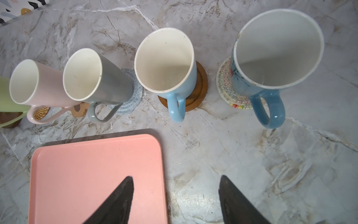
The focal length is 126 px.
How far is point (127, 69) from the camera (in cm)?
30.5
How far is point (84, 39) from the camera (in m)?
0.360
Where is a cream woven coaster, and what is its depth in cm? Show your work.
Pixel: (225, 81)
Edge pixels: (220, 66), (240, 108)
Size in pixels = √((240 - 220)² + (108 - 66)²) = 47 px
Actual size ≈ 8.5 cm
Depth = focal length × actual size / size in pixels = 126 × 8.5 / 47 = 22.8 cm
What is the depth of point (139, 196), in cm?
26.4
